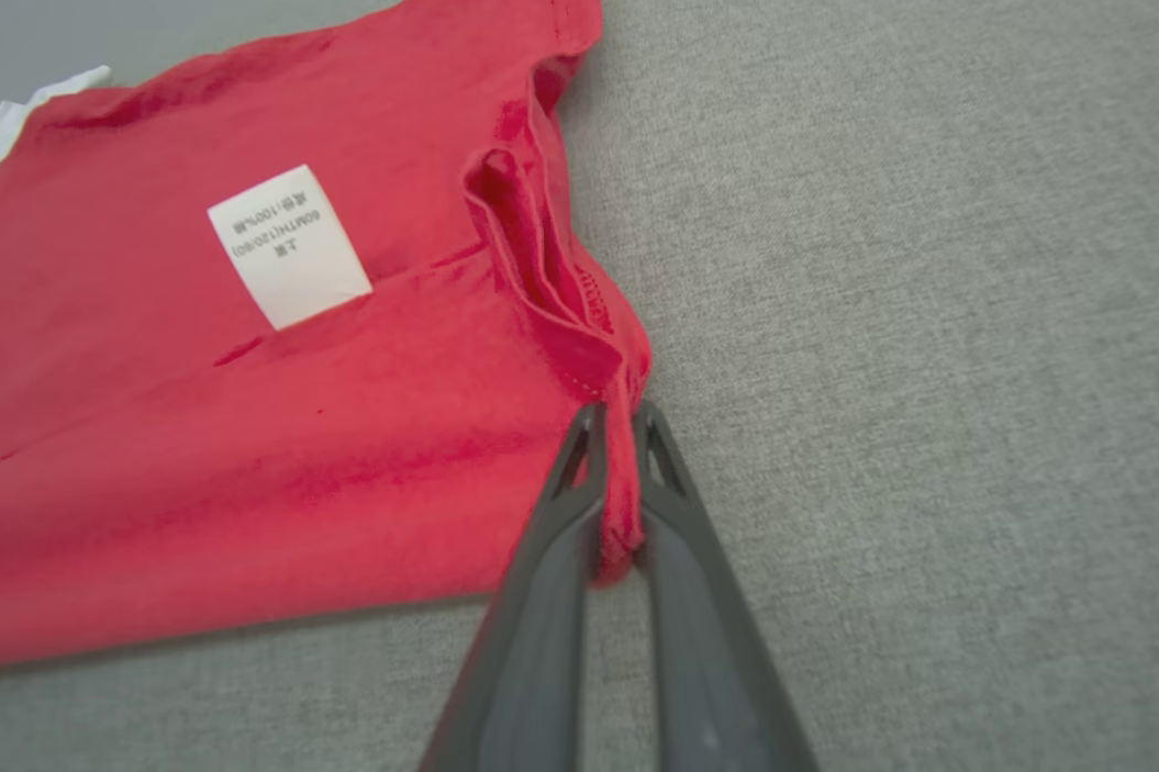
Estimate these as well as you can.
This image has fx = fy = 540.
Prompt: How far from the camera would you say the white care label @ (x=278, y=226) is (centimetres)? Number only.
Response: 12.2

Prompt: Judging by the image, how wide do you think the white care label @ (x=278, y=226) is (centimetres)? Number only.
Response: 2.6

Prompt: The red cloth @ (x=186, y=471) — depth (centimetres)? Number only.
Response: 12.1

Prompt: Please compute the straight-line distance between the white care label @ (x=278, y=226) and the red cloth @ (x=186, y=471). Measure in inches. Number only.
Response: 2.3

